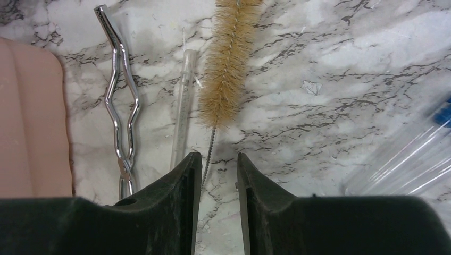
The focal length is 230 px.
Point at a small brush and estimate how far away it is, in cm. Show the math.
Pixel: (237, 14)
Edge pixels: (203, 88), (241, 95)
Size in pixels = √((241 - 203)² + (95 - 88)²) = 39 px
Actual size ≈ 2.7 cm
Distance = focal length × actual size / size in pixels = 230 × 2.7 / 39 = 15.9 cm
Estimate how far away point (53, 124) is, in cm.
17.9
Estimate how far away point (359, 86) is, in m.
0.14
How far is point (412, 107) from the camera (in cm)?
13.2
